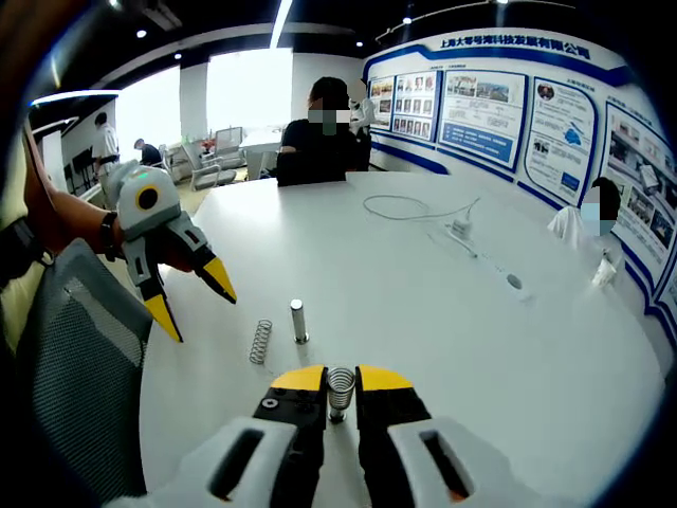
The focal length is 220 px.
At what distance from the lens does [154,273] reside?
0.158 metres

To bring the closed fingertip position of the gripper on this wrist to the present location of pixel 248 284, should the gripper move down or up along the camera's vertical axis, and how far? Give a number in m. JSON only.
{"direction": "up", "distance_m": 0.030}

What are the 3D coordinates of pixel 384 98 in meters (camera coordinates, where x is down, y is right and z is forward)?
(-2.911, 0.759, 3.161)

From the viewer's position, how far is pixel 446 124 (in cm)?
214.6

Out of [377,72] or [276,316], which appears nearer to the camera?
[276,316]

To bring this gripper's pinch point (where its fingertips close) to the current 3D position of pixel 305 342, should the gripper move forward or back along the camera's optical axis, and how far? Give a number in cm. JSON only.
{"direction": "forward", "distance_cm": 10.6}

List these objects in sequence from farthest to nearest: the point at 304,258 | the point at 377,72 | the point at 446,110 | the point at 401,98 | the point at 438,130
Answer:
the point at 377,72, the point at 401,98, the point at 438,130, the point at 446,110, the point at 304,258

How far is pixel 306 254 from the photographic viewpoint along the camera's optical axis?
364mm

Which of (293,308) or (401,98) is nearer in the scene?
(293,308)

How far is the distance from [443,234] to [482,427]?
39.1cm

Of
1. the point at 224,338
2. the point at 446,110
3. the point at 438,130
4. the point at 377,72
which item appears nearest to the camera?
the point at 224,338

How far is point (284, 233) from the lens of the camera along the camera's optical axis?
1.371 ft

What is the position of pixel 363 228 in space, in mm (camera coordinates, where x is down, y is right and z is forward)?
(-68, 43, 447)

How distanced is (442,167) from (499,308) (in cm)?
275.4

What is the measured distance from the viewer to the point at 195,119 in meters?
2.972

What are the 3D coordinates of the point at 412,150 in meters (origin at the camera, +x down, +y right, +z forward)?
(-1.680, 1.058, 2.963)

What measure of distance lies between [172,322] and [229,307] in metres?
0.119

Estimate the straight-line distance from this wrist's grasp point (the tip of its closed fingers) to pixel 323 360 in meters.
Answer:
0.100

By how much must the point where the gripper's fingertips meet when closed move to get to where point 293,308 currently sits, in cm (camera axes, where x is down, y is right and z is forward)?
(-1.9, -4.8, 7.1)

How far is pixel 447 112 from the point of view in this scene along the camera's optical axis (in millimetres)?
2051

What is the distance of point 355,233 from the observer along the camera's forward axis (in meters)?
0.430

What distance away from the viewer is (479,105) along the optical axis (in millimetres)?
1585

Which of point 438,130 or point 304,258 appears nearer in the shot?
point 304,258

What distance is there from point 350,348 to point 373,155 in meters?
4.469

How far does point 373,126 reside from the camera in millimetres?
3774

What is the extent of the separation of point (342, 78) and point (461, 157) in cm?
320.6

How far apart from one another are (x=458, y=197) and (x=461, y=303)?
54.6 cm
